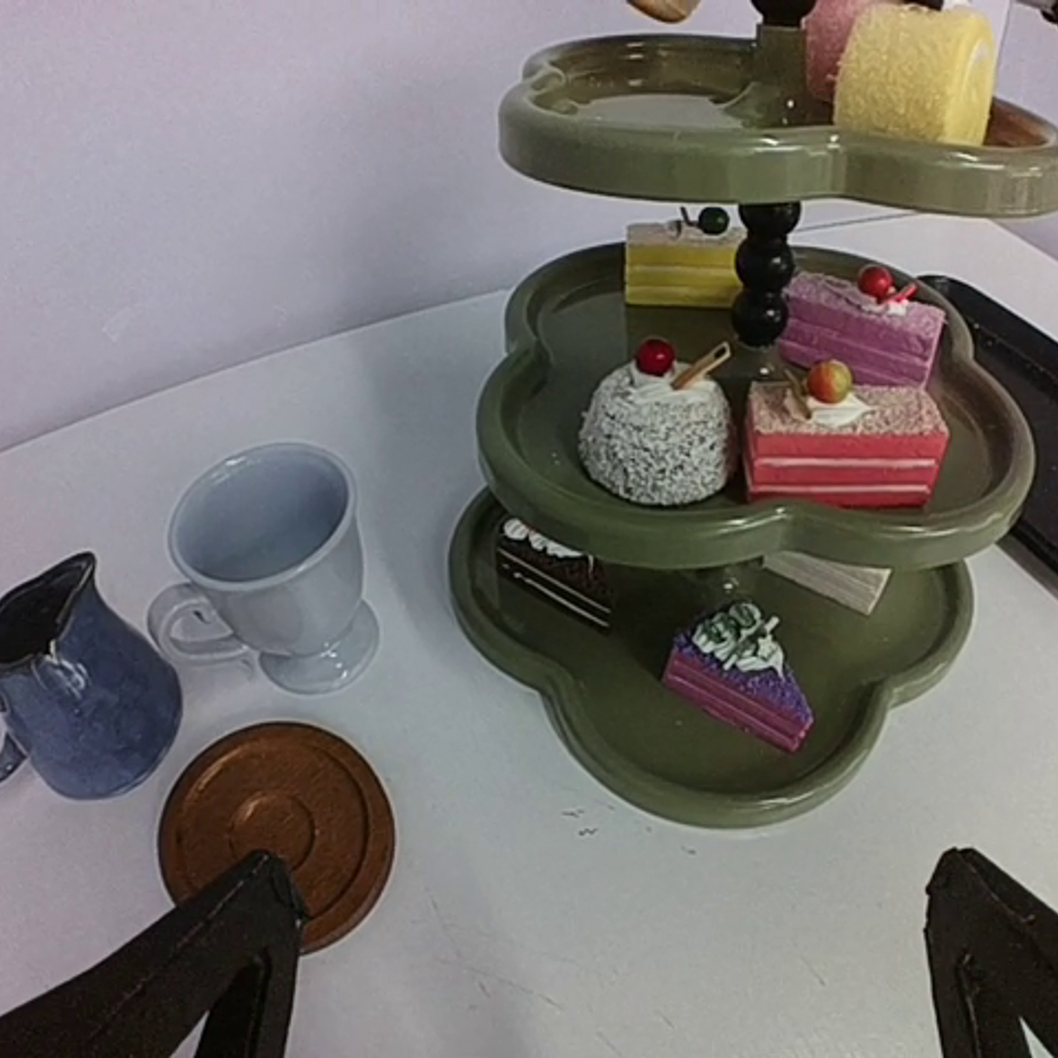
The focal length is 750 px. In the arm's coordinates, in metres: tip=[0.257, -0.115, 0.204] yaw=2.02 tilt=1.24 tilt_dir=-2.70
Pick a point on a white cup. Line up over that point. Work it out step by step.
White cup: at (265, 534)
Spot straight below the gripper: (591, 1043)
Error right in the picture ≈ -0.163 m
Error up in the picture ≈ 0.202 m
Picture right, in the arm's axes = (cos(yaw), sin(yaw)) = (cos(2.02), sin(2.02)) = (-0.434, 0.901)
Picture up, in the arm's axes = (-sin(yaw), cos(yaw)) = (-0.901, -0.434)
Move = error right × picture right + error up × picture up = -0.163 × (-0.434, 0.901) + 0.202 × (-0.901, -0.434) = (-0.111, -0.235) m
New position = tip + move = (0.257, -0.115) + (-0.111, -0.235) = (0.146, -0.350) m
Length of the move = √((-0.111)² + (-0.235)²) = 0.260 m
Lined up to begin with (within 0.02 m)? 0.260 ≥ 0.02, so no
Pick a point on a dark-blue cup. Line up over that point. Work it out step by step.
Dark-blue cup: at (89, 699)
Spot straight below the gripper: (591, 1043)
Error right in the picture ≈ -0.227 m
Error up in the picture ≈ 0.103 m
Picture right, in the arm's axes = (cos(yaw), sin(yaw)) = (cos(2.02), sin(2.02)) = (-0.434, 0.901)
Picture up, in the arm's axes = (-sin(yaw), cos(yaw)) = (-0.901, -0.434)
Move = error right × picture right + error up × picture up = -0.227 × (-0.434, 0.901) + 0.103 × (-0.901, -0.434) = (0.006, -0.249) m
New position = tip + move = (0.257, -0.115) + (0.006, -0.249) = (0.263, -0.364) m
Length of the move = √(0.006² + (-0.249)²) = 0.249 m
Lined up to begin with (within 0.02 m)? 0.249 ≥ 0.02, so no
